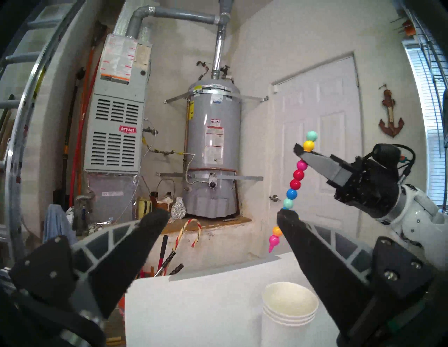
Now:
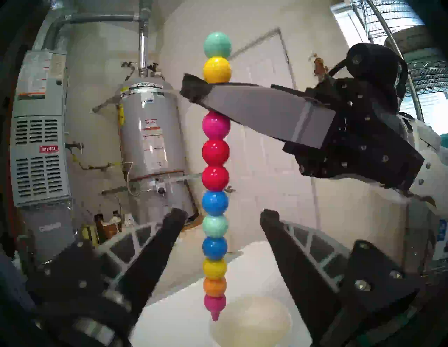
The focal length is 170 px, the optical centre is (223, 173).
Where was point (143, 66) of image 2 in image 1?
[216, 68]
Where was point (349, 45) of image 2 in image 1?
[416, 83]
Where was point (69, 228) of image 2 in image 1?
[129, 198]
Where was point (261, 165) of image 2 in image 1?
[313, 182]
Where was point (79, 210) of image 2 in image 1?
[140, 185]
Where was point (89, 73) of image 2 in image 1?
[166, 66]
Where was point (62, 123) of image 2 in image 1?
[143, 110]
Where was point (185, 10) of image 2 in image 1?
[263, 18]
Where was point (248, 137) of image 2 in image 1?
hidden
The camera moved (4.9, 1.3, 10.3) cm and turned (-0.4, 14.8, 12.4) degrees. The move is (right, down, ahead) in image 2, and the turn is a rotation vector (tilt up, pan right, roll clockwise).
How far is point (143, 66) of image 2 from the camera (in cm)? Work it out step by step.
In image 1: (216, 68)
Lens distortion: too large to triangulate
Depth ≈ 171.6 cm
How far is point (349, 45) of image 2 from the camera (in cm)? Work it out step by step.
In image 1: (416, 83)
Lens distortion: too large to triangulate
Depth ≈ 85.8 cm
